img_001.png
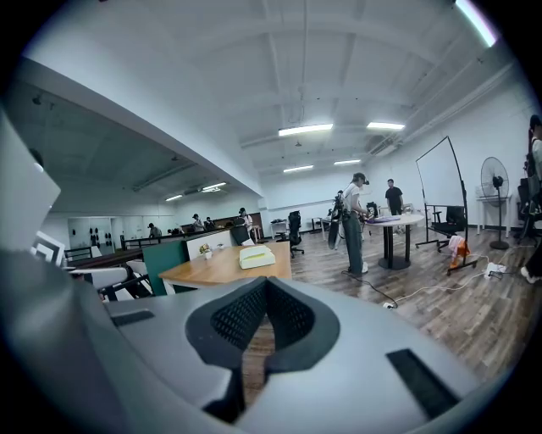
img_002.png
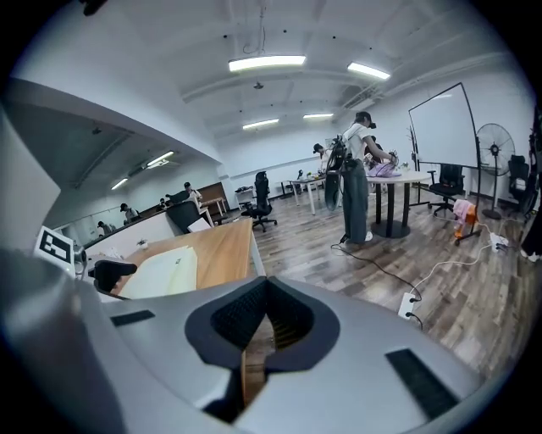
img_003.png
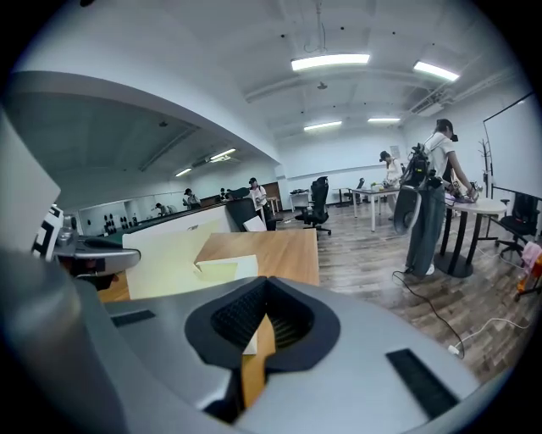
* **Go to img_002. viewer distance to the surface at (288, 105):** 3.64m
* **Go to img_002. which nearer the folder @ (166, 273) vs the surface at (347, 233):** the folder @ (166, 273)
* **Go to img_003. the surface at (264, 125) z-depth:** 3.50m
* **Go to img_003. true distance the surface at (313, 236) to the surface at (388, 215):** 3.48m
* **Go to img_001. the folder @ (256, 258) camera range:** 0.85m
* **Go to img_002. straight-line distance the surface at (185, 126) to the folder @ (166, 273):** 3.13m
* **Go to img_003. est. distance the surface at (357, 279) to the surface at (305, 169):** 4.48m
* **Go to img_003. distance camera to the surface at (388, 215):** 2.64m
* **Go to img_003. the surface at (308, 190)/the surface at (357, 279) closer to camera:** the surface at (357, 279)
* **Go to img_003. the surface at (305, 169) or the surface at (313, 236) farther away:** the surface at (305, 169)
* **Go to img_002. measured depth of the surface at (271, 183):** 5.06m
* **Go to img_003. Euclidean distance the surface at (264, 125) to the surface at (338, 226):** 3.62m
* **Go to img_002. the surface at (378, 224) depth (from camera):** 1.57m
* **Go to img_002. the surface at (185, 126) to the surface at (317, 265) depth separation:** 0.83m
